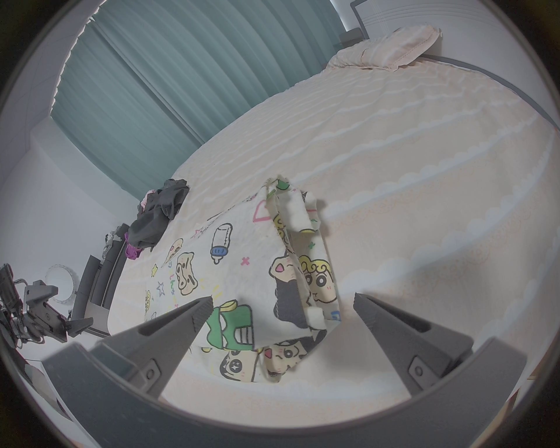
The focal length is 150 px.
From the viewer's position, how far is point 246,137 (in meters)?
0.50

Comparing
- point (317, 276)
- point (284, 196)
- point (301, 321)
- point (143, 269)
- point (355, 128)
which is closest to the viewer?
point (301, 321)

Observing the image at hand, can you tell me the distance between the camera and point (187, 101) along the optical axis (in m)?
1.03

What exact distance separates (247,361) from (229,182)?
1.069 feet

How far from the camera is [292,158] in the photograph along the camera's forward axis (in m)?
0.25

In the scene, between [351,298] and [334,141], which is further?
[334,141]

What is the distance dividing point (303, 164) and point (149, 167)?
222.0 centimetres

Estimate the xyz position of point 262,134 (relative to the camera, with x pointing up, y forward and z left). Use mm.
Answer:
(268, 409, 50)

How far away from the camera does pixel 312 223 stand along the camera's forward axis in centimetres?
13.4

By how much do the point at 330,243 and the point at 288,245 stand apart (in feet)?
0.14

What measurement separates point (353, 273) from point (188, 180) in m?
0.72

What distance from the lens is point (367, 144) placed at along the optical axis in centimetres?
17.6

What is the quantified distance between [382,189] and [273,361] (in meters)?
0.18

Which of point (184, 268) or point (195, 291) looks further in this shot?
point (184, 268)

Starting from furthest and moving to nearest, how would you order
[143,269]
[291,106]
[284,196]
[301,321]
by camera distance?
[291,106] → [143,269] → [284,196] → [301,321]

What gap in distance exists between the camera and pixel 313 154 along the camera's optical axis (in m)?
0.22

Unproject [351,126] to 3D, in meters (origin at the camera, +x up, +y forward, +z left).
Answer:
(0.166, 0.214, -0.121)

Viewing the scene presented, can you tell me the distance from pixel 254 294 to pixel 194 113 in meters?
1.73

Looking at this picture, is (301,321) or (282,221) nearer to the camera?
(301,321)

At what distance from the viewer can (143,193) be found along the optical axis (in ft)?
5.81

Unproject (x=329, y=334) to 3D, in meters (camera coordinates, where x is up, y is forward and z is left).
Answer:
(-0.080, 0.091, -0.036)

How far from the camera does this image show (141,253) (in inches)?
18.99

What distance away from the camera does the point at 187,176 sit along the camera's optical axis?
0.69 m
